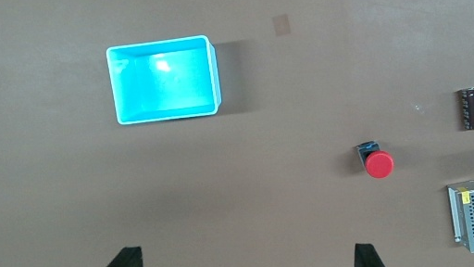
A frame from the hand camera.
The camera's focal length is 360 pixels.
Measured in the wrist cam image, the cyan box seen at (213, 75)'s vertical distance from the end effector's aim line is 0.09 metres up.
The red button seen at (377, 162) lies roughly 0.36 metres from the fingertips.
Lining my fingers up with the cyan box seen at (213, 75) takes a sideways move of 0.07 metres left.
For the fingertips to be even with the cyan box seen at (213, 75), the arm must advance 0.34 metres.
